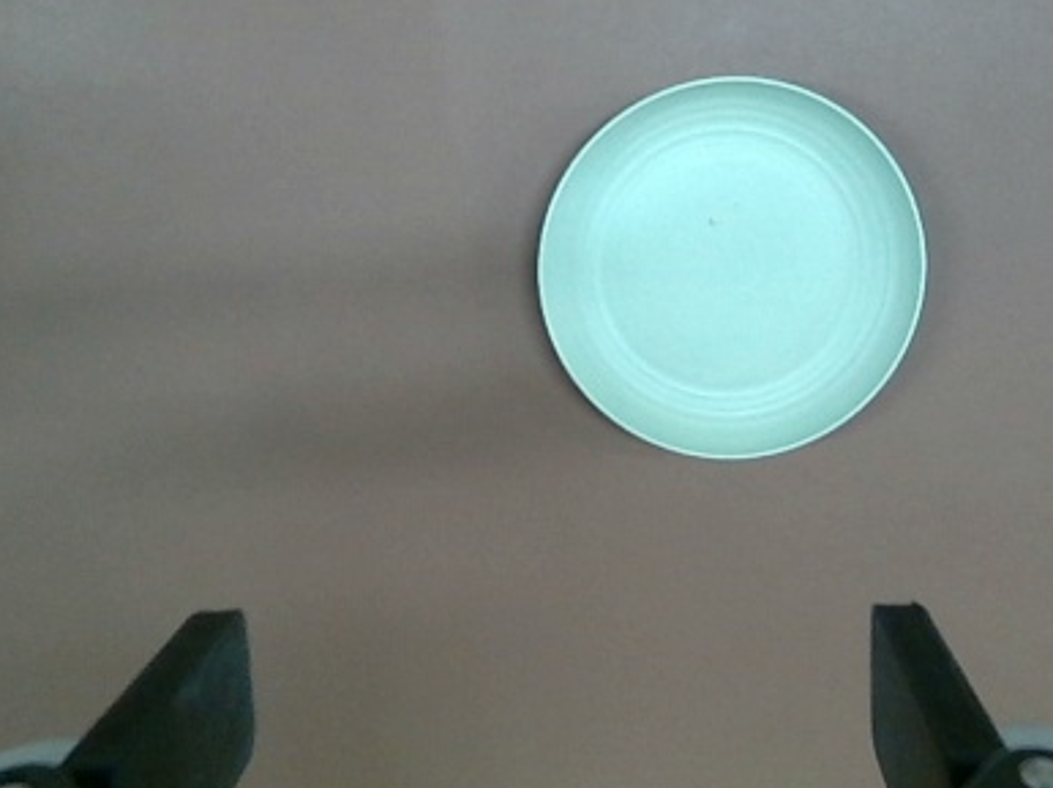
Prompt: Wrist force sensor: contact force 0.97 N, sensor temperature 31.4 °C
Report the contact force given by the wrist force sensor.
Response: The contact force is 0.97 N.

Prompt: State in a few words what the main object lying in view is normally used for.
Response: Serving or holding food

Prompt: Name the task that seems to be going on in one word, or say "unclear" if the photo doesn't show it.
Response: Unclear

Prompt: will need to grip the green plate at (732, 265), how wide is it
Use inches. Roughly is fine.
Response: Approx. 9 inches.

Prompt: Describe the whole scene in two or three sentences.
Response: A round, pale green plate with nothing on it sits on a plain brownish surface, toward the upper right. Two dark gripper fingers, spread apart, reach in from the bottom corners.

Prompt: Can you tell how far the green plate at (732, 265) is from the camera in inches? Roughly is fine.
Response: Approx. 25 inches.

